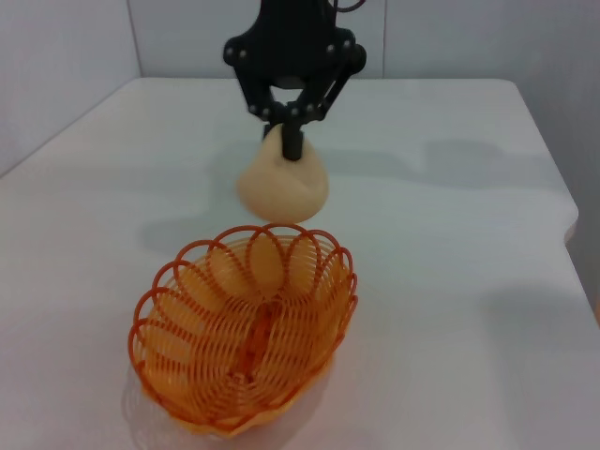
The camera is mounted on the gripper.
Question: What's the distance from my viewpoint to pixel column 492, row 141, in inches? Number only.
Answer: 27

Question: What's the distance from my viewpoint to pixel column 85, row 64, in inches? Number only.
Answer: 31

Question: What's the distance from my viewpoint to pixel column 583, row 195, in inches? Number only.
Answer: 35

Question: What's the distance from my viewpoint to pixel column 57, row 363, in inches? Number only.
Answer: 16

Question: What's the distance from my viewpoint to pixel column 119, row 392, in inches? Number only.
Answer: 15

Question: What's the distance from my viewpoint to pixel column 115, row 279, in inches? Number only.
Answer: 19

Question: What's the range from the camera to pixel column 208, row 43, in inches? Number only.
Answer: 35

